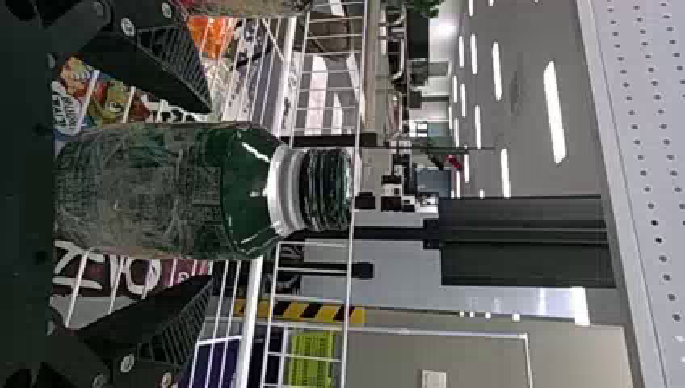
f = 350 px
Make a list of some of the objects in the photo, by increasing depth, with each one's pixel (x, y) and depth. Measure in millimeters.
1. maroon package: [99, 278], 349 mm
2. white perforated metal shelf: [634, 50], 365 mm
3. colorful snack package: [110, 99], 375 mm
4. orange snack package: [217, 33], 456 mm
5. lime green plastic basket: [301, 372], 1580 mm

